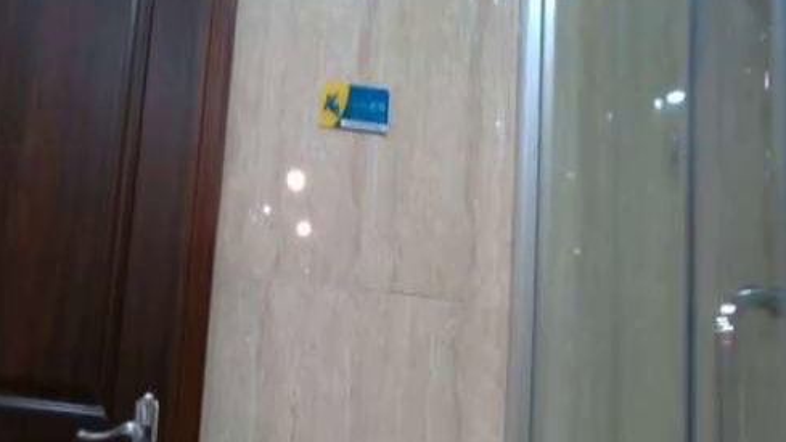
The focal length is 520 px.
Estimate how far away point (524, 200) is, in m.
0.87
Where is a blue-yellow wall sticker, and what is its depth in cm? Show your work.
Location: (356, 108)
Edge pixels: (318, 103), (387, 109)
Apparent span = sqrt((387 - 318)^2 + (109 - 103)^2) = 69 px
Actual span: about 11.9 cm
Distance = focal length * actual span / apparent span = 520 * 11.9 / 69 = 89.7 cm
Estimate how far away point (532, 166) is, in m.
0.88
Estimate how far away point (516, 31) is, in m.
0.93
